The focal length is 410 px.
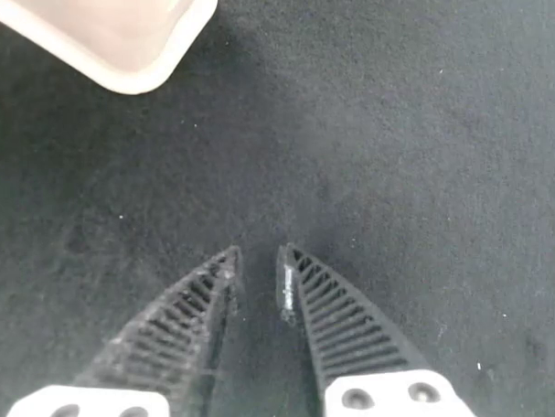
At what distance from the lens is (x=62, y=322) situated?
0.460ft

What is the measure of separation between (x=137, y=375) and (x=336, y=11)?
0.628 ft

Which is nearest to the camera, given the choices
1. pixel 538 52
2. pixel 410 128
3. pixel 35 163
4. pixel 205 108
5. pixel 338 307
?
pixel 338 307

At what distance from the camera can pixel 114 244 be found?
151 mm

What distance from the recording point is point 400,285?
0.633 ft

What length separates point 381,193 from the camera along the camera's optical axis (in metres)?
0.199

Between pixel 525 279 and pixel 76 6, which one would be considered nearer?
pixel 76 6

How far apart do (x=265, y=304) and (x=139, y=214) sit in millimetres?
61

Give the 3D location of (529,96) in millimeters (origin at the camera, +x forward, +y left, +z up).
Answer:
(252, -153, 68)

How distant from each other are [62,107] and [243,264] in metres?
0.089

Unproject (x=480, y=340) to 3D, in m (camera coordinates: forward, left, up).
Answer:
(0.204, -0.099, -0.064)

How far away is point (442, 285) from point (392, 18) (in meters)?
0.142

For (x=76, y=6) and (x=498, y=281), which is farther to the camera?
(x=498, y=281)

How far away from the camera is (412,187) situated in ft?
0.677

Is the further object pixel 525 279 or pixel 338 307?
pixel 525 279

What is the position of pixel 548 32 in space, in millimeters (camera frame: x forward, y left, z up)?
(273, -179, 116)

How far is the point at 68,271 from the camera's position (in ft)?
0.471

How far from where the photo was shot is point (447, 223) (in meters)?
0.210

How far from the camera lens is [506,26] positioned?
25.8 cm

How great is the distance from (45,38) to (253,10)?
0.292 ft

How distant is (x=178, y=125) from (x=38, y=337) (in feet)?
0.297

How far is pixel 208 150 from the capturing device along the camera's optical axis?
170 millimetres

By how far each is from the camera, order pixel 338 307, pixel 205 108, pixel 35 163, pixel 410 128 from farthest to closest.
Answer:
1. pixel 410 128
2. pixel 205 108
3. pixel 35 163
4. pixel 338 307
